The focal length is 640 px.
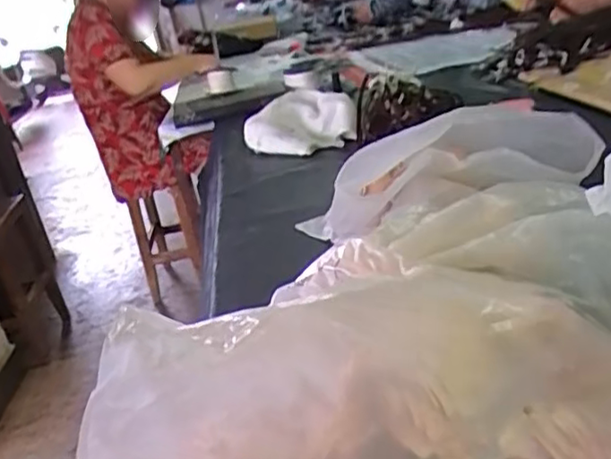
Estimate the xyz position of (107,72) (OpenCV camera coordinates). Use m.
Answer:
(-0.560, -0.446, 1.825)

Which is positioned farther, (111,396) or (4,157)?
(4,157)

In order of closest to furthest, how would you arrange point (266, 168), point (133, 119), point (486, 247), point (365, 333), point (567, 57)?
1. point (365, 333)
2. point (486, 247)
3. point (266, 168)
4. point (567, 57)
5. point (133, 119)

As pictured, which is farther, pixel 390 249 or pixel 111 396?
pixel 390 249

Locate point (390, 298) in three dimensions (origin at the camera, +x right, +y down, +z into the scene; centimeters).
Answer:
(4.7, 3.8, 35.7)

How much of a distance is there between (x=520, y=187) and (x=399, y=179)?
15.6 centimetres

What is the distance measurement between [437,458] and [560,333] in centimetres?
10.8

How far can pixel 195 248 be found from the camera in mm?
2173

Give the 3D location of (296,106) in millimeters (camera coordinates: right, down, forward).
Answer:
(-18, -234, 1226)

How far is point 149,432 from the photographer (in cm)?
30.8

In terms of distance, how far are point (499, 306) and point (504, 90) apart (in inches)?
36.05

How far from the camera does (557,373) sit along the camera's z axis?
1.153 feet

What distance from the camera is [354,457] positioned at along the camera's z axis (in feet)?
1.061

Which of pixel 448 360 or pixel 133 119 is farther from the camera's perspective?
pixel 133 119

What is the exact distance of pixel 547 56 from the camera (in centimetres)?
123.6

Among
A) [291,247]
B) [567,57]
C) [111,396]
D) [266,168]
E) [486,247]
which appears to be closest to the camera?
[111,396]

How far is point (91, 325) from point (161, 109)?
85.2 centimetres

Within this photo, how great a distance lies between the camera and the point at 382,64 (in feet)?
5.049

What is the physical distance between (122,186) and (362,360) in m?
1.920

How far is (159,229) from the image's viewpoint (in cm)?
240.1

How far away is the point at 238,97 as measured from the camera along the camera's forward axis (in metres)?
1.453

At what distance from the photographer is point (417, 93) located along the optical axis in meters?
1.125

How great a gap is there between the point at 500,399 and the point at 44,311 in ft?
7.313
